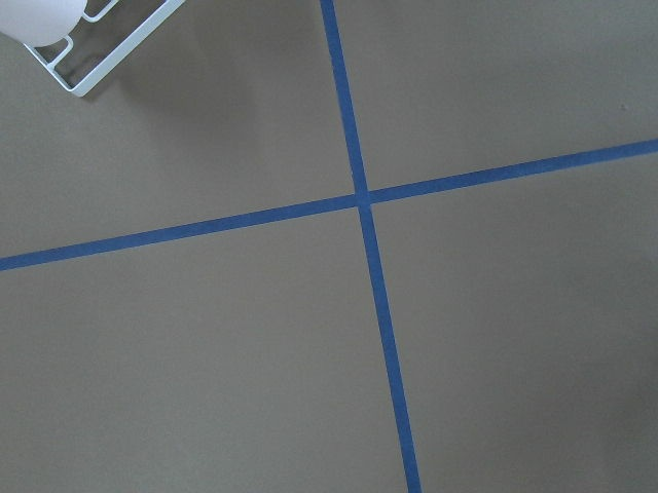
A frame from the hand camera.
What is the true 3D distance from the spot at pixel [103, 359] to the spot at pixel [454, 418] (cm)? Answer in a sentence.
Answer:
The distance is about 27.6 cm.
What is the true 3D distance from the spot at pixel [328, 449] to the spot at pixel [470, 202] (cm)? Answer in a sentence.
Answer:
The distance is about 21.8 cm.
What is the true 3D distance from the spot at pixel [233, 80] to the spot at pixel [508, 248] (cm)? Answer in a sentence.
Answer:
The distance is about 24.7 cm.
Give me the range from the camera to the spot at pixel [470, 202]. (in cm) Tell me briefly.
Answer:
Roughly 36.3 cm from the viewpoint.
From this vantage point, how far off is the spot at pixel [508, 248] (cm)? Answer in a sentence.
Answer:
The depth is 36.2 cm.
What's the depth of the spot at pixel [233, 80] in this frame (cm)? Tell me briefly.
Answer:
About 37.1 cm from the camera.
